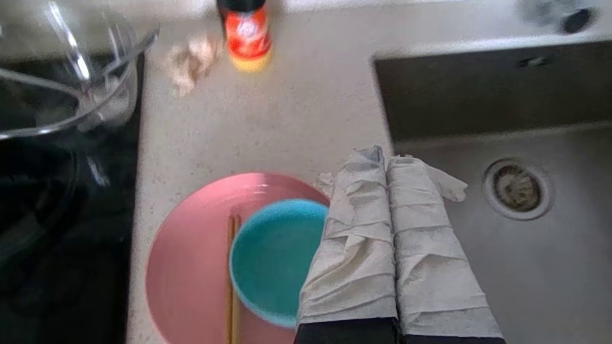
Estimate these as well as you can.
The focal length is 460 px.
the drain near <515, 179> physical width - 11.6 cm
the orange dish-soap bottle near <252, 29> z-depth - 52.7 cm
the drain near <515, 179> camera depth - 77.4 cm
